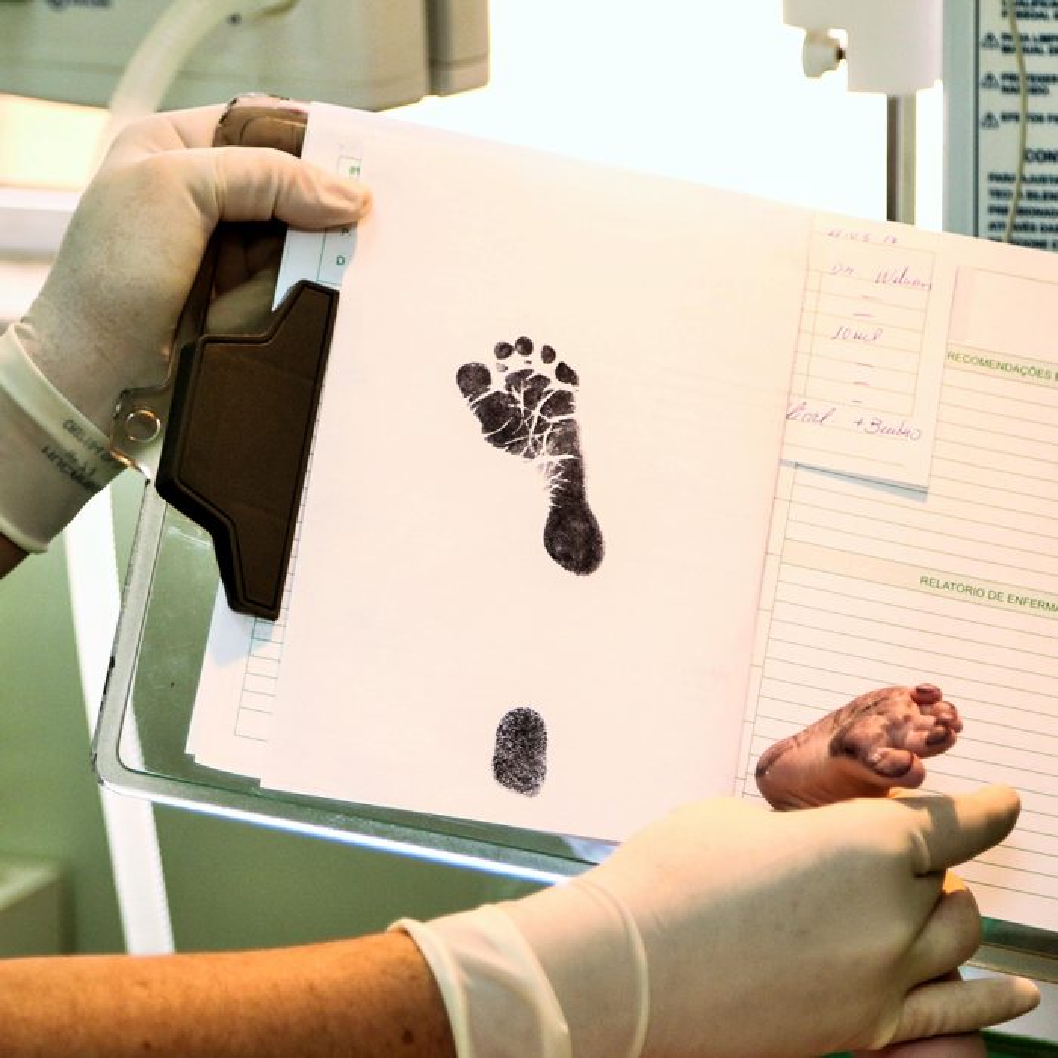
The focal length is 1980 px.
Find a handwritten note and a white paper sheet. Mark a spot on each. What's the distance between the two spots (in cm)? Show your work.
Handwritten note: at (868, 352), depth ≈ 65.4 cm
White paper sheet: at (475, 510), depth ≈ 63.1 cm
Difference in the image plane ≈ 13.9 cm
Depth difference = 65.4 − 63.1 = 2.3 cm
Total distance = √(difference in the image plane² + depth difference²) = √(13.9² + 2.3²) = 14.1 cm
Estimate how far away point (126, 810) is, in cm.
81.5
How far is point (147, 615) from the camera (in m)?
0.651
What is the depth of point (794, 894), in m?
0.572
